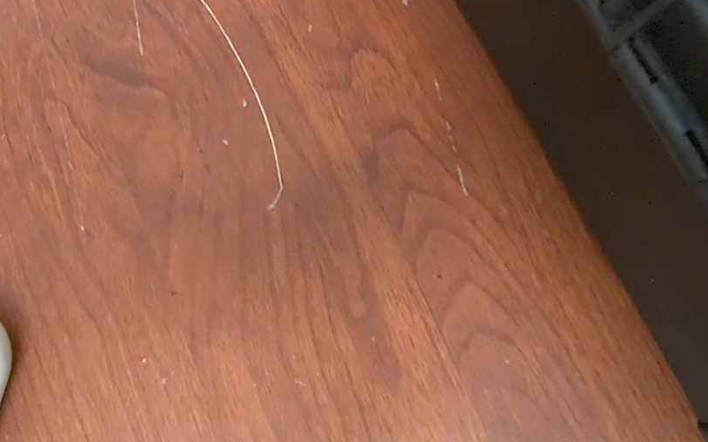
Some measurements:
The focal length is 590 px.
What is the depth value of the spot at x=281, y=390? I need it in m. approx. 0.210 m
Need depth of the spot at x=462, y=114 from the camera. I need it in m. approx. 0.227 m
Estimate the distance from the camera to the spot at x=265, y=362. I need it in m. approx. 0.211 m
